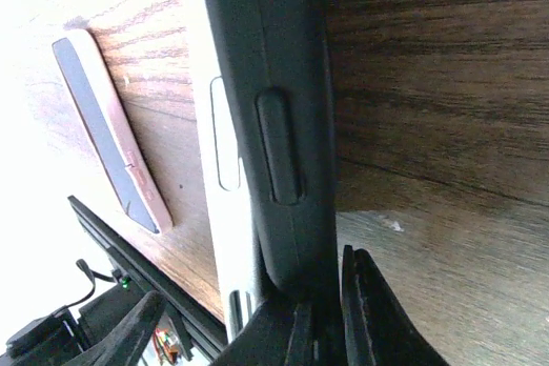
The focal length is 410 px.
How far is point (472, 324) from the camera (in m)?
0.120
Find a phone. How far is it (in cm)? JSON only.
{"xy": [77, 53], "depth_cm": 24.9}
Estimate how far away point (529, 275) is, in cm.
9.9
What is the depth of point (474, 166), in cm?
9.8
